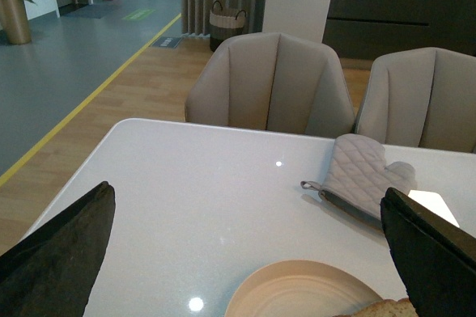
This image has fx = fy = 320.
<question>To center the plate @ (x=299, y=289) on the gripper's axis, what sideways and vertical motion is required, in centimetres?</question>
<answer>Move the gripper 10.3 centimetres right and 33.7 centimetres down.</answer>
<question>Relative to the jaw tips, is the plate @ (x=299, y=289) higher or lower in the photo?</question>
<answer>The plate @ (x=299, y=289) is lower in the photo.</answer>
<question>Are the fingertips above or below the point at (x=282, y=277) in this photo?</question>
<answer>The fingertips appear above the point at (x=282, y=277) in the photo.</answer>
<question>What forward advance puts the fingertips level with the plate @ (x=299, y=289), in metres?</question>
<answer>I'd say 0.188 metres.</answer>
